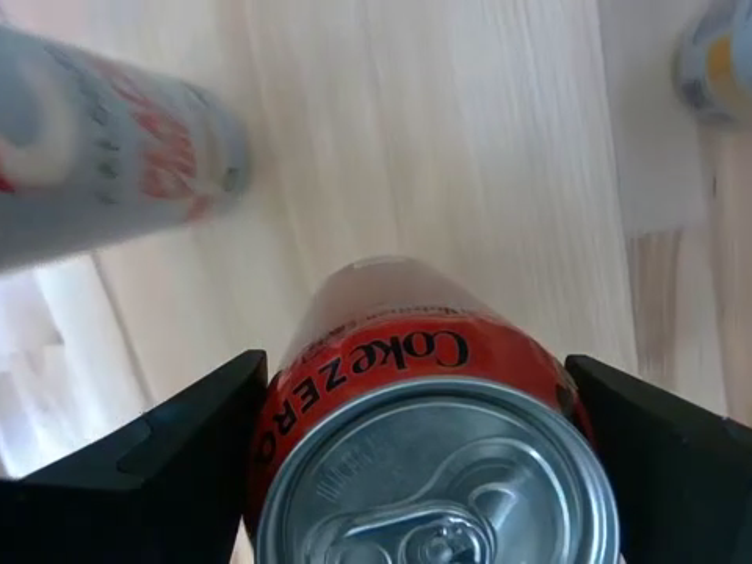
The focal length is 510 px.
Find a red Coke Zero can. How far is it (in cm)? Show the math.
Pixel: (414, 392)
Edge pixels: (263, 410), (582, 410)
Span in pixels = 582 − 263 = 319 px
Physical span ≈ 5.1 cm
Depth = focal length × physical span / span in pixels = 510 × 5.1 / 319 = 8.2 cm
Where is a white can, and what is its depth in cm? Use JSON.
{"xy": [38, 157], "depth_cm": 9.6}
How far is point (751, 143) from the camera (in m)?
0.228
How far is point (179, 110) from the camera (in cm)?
15.7
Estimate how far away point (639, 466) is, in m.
0.080
